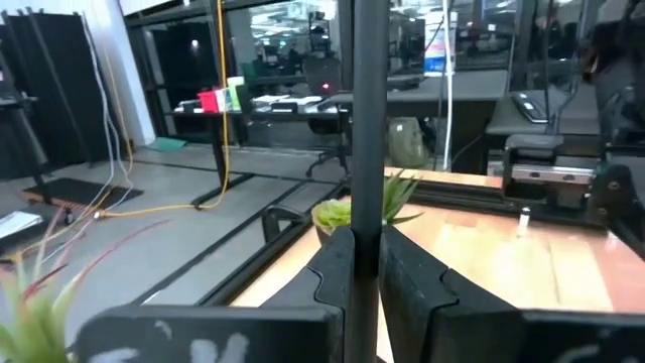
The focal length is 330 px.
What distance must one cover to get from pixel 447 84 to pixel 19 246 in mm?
2934

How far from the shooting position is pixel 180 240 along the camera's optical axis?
7.246 feet

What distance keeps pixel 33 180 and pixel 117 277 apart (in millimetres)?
2556

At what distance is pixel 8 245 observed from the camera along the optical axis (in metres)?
2.244

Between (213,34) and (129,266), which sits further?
(213,34)

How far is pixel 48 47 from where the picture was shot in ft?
10.968

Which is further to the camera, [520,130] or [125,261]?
[125,261]

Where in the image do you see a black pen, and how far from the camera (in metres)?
(363, 132), 0.090 metres

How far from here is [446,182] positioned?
62.6cm

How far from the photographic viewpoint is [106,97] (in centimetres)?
387.7

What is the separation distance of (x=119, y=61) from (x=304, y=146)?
104.16 inches

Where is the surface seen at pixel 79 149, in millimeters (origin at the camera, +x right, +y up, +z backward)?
(-2820, 403, -3697)

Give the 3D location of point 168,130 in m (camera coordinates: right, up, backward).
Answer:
(-2.194, 0.761, -4.550)

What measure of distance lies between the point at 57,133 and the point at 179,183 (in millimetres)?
1677

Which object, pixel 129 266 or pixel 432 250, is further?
pixel 129 266

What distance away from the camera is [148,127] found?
452.6 centimetres

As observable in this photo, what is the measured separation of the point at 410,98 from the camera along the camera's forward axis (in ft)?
2.809

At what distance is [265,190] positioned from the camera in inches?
114.72
